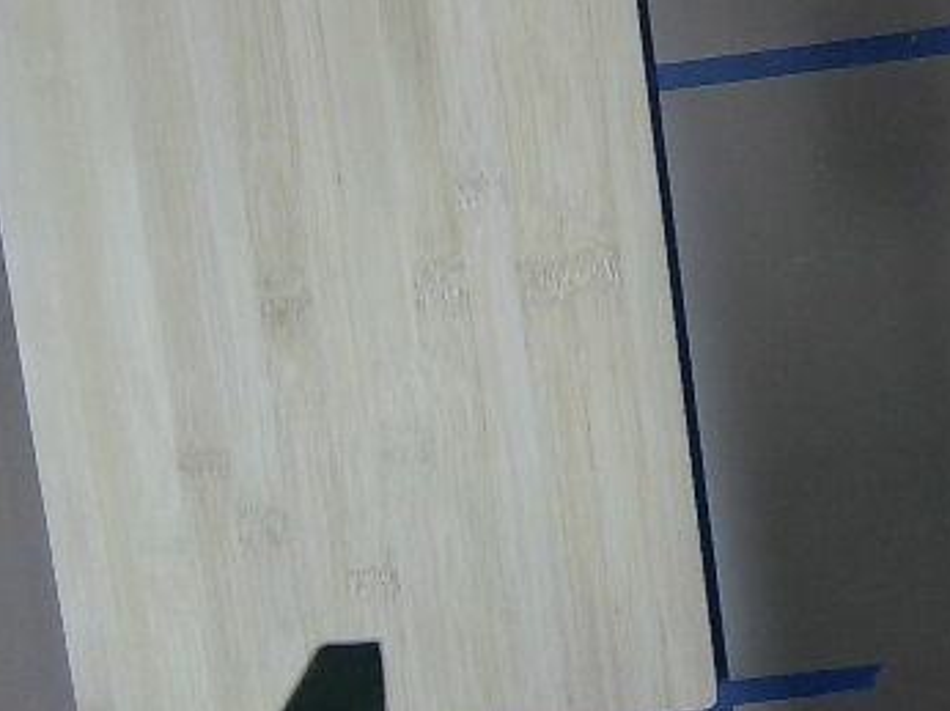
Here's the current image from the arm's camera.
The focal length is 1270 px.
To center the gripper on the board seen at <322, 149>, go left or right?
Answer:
Left.
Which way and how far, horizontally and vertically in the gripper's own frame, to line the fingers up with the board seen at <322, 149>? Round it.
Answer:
Left by 14 centimeters, then up by 5 centimeters.
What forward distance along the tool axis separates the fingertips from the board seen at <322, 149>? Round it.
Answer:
31 centimeters.
